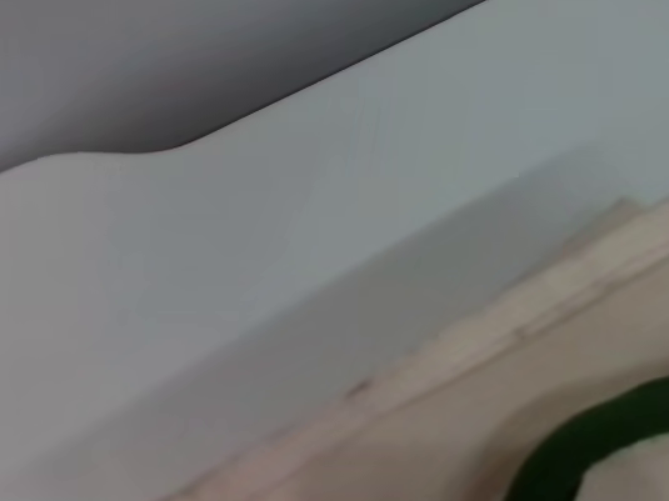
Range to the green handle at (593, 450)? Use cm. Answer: I'd say 20.1 cm.
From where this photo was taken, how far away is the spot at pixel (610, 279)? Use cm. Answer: I'd say 20.4 cm.
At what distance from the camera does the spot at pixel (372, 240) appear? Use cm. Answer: About 29.2 cm from the camera.
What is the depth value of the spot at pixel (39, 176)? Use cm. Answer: That's 30.0 cm.
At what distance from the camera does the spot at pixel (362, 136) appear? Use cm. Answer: Looks like 31.2 cm.
